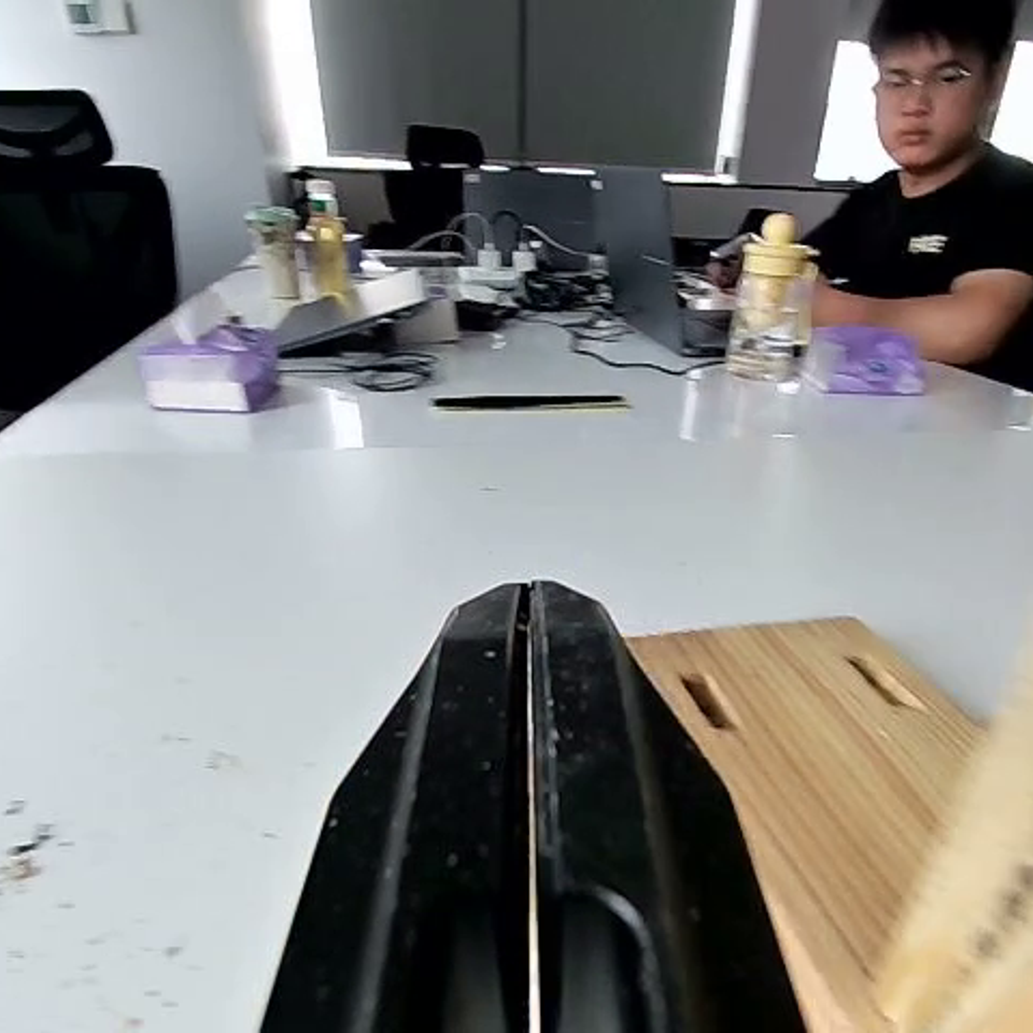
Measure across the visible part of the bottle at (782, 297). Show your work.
True size: about 8.6 cm
Endpoints: (739, 291), (809, 302)
Apparent size = sqrt((809 - 739)^2 + (302 - 291)^2) = 71 px
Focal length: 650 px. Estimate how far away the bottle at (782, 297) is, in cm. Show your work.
Depth = focal length * true size / apparent size = 650 * 8.6 / 71 = 78.7 cm
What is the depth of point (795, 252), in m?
0.789
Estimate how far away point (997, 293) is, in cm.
92.9
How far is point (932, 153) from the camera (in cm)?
100.1
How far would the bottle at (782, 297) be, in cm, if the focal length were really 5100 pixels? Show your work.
Depth = focal length * true size / apparent size = 5100 * 8.6 / 71 = 617.7 cm
